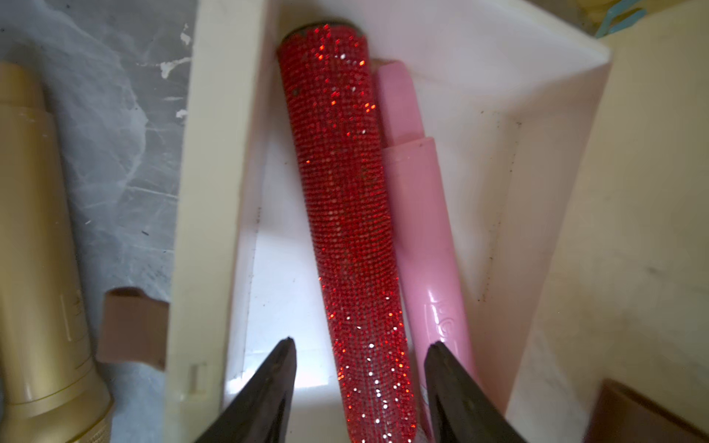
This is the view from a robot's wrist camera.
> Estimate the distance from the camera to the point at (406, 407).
12.4 cm
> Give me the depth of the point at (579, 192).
10.0 cm
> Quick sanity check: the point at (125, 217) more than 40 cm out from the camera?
Nope
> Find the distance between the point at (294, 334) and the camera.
14.7 cm
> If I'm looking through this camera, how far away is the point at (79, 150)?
15.8 cm
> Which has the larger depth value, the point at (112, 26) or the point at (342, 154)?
The point at (112, 26)
